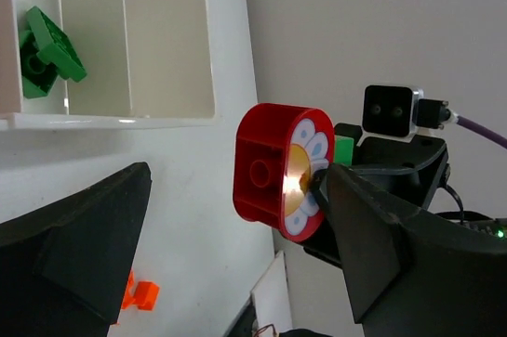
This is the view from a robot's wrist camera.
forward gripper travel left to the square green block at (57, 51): 9.8 centimetres
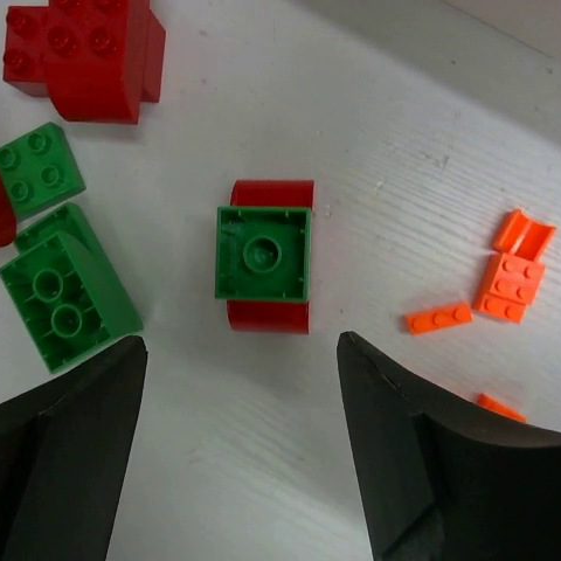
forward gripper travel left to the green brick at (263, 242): 3.1 centimetres
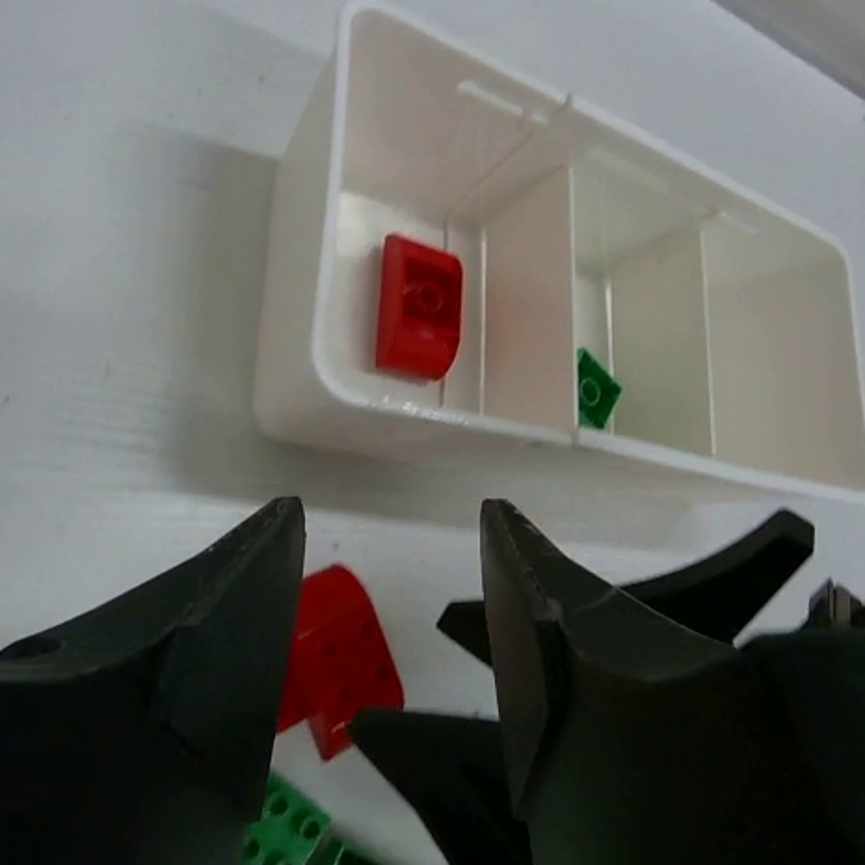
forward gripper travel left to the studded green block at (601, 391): 16.2 centimetres
